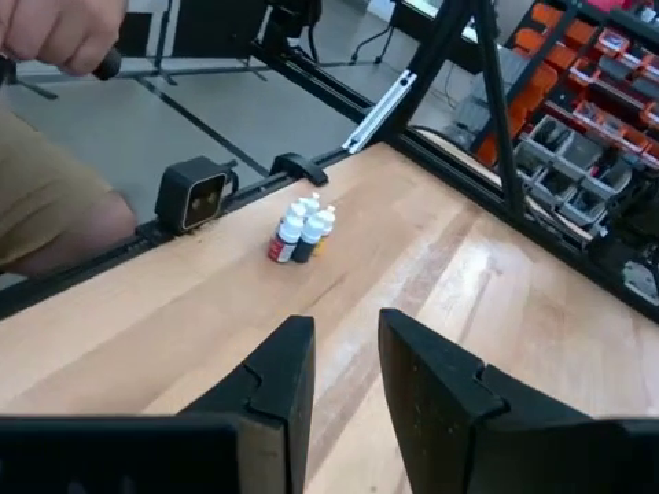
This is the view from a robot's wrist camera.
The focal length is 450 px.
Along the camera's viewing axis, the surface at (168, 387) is 25 centimetres out.
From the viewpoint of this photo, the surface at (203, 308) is 30 centimetres away.
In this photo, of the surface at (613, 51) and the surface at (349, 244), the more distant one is the surface at (613, 51).
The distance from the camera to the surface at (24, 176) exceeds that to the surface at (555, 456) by 34 centimetres.
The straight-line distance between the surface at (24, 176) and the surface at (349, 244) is 30 centimetres.
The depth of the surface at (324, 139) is 266 centimetres.
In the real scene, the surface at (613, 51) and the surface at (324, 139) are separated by 143 centimetres, point to point.
